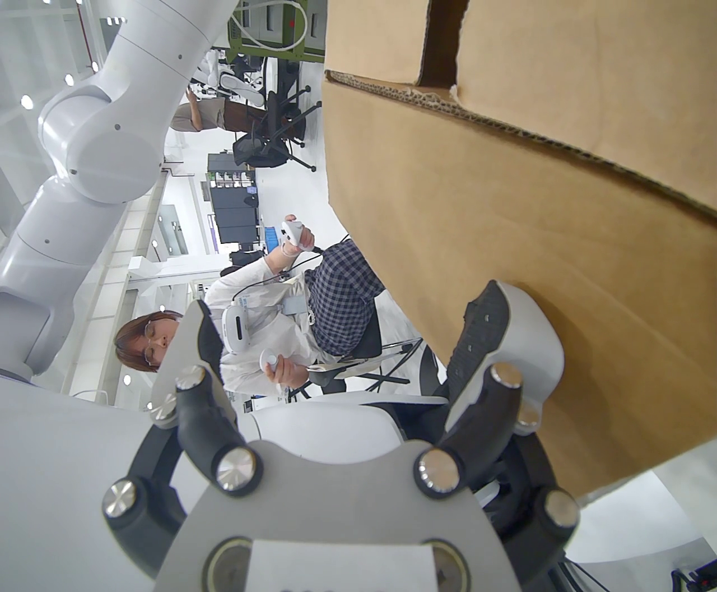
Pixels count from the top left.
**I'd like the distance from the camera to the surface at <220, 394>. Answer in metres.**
about 0.08 metres

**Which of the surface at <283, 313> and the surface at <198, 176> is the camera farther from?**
the surface at <198, 176>

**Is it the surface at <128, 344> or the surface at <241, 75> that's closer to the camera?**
the surface at <128, 344>

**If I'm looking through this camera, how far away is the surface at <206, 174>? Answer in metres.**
about 4.95 metres

